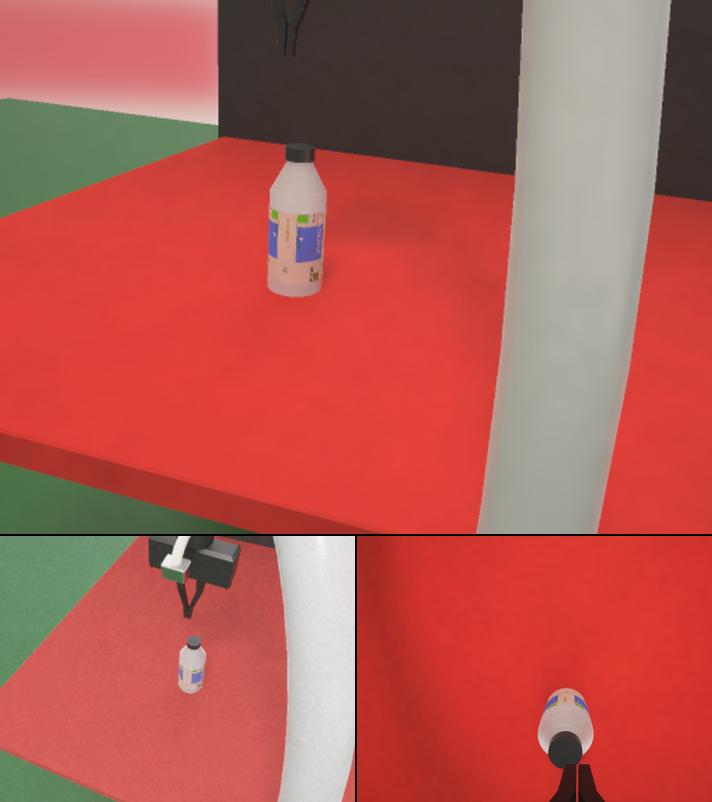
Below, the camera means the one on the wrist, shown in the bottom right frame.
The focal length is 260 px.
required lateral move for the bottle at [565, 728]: left
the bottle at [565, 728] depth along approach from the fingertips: 4 in
